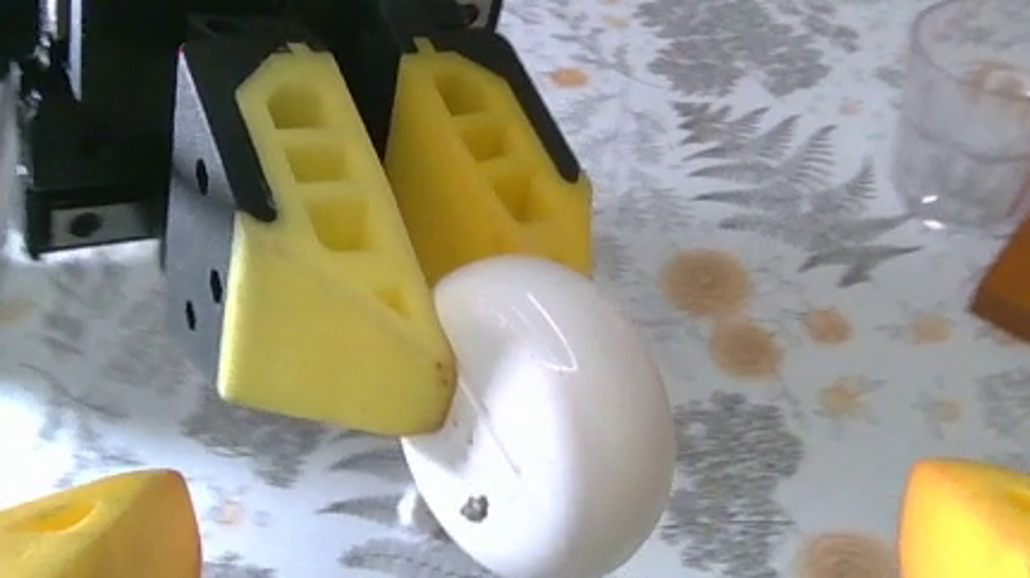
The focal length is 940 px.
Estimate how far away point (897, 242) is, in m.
0.45
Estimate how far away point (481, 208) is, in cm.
15.7
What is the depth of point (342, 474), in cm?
36.4
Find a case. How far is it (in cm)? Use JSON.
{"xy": [546, 426], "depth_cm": 12.3}
